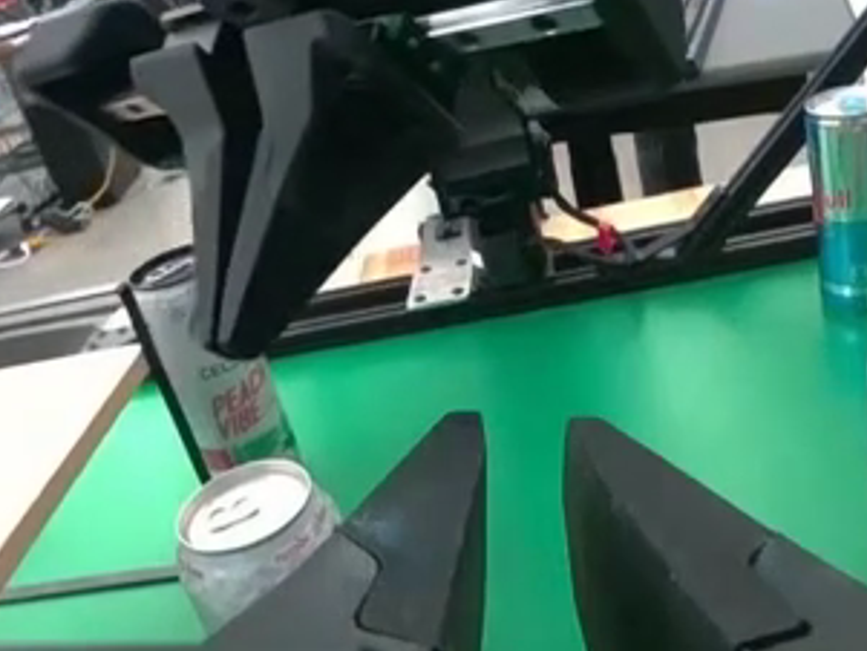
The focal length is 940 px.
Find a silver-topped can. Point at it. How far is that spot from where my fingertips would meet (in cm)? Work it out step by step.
Where the fingertips would meet: at (527, 454), depth ≈ 11.0 cm
Silver-topped can: at (851, 113), depth ≈ 55.1 cm
Forward = object depth - fingertip depth = 55.1 - 11.0 = 44.1 cm
Right of the fingertips ≈ 23.3 cm
Down from the fingertips ≈ -12.4 cm
Straight-line distance = √(forward² + right² + down²) = √(44.1² + 23.3² + (-12.4)²) = 51.4 cm
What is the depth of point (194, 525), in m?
0.359
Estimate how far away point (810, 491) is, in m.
0.469
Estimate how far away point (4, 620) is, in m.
0.536
